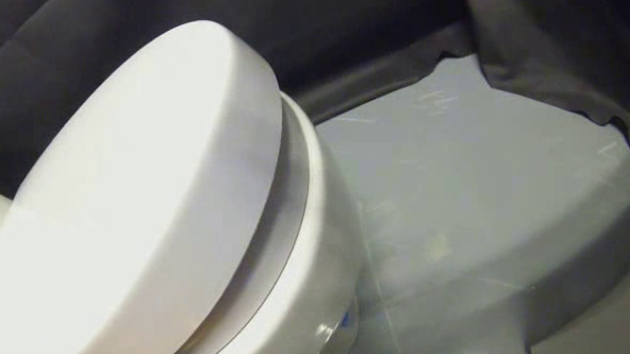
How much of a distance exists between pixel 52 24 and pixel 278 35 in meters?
0.387

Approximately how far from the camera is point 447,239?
42.4 centimetres

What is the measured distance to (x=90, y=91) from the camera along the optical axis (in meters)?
0.527

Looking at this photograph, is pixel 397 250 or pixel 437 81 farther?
pixel 437 81

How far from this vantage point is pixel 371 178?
1.764ft

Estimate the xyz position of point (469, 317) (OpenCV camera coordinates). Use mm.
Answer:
(195, 164, 347)

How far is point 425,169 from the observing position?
50.1 centimetres

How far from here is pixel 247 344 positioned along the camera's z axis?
0.384ft

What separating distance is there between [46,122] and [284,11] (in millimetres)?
514

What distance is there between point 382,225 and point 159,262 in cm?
41.7

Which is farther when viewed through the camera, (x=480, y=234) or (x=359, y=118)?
(x=359, y=118)

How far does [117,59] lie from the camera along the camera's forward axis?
1.660 ft

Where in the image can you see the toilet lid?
[129, 208]

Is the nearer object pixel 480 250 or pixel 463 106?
pixel 480 250

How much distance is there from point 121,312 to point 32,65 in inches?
24.63

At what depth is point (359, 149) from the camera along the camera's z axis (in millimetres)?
580

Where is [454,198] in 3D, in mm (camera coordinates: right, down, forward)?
(196, 23, 455)

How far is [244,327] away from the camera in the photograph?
0.395ft
